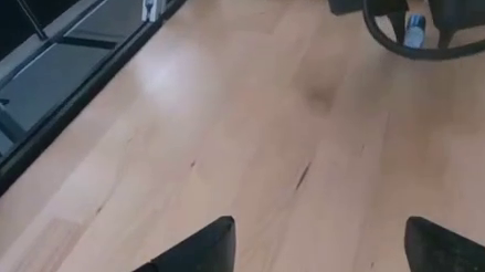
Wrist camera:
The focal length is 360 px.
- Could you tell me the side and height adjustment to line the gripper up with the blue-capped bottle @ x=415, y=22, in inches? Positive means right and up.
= 4.0, 2.9
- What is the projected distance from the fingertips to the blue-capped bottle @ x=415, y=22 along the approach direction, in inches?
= 10.0
